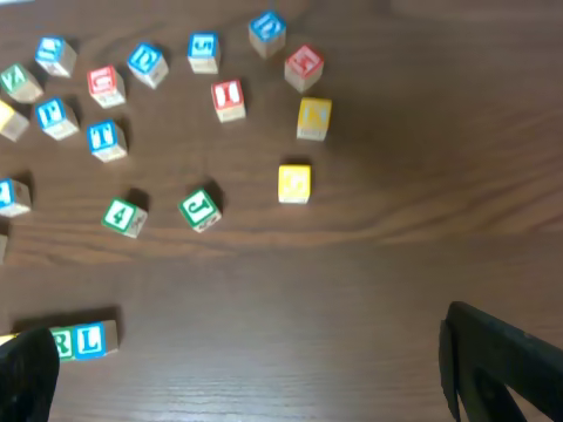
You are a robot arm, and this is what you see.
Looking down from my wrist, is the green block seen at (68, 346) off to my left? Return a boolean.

True

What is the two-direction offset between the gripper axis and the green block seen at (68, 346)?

0.163 m left; 0.198 m down.

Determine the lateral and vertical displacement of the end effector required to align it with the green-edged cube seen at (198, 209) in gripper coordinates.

0.040 m left; 0.085 m down.

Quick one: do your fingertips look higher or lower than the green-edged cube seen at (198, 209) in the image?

Lower.

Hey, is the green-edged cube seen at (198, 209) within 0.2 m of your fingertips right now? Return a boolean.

False

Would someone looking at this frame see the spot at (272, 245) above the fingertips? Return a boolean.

True.

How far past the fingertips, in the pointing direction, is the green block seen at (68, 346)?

0.201 m.

